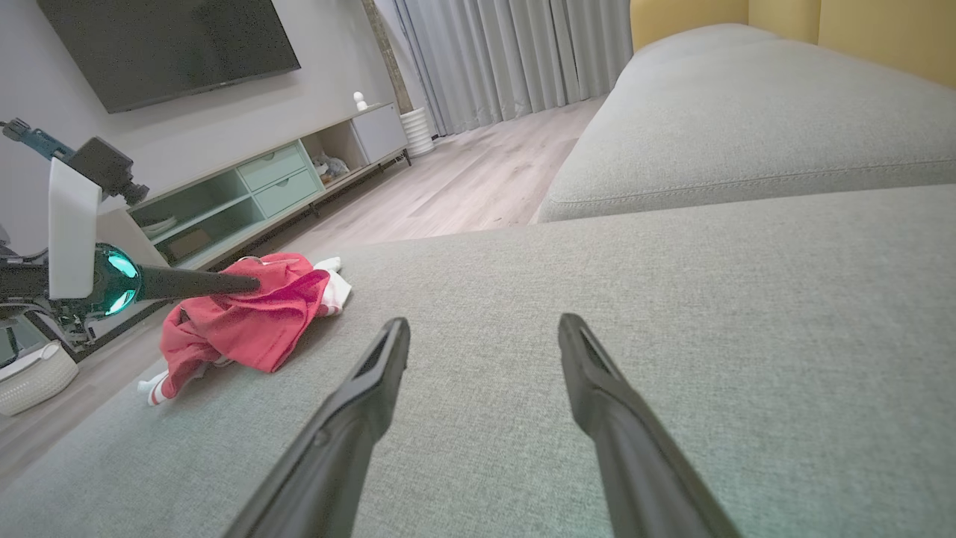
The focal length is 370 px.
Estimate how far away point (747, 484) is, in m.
0.12
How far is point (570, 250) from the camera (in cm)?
29.7
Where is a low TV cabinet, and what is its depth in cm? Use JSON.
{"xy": [246, 194], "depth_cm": 192.5}
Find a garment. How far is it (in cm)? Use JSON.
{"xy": [246, 322], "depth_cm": 28.9}
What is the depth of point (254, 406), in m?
0.25
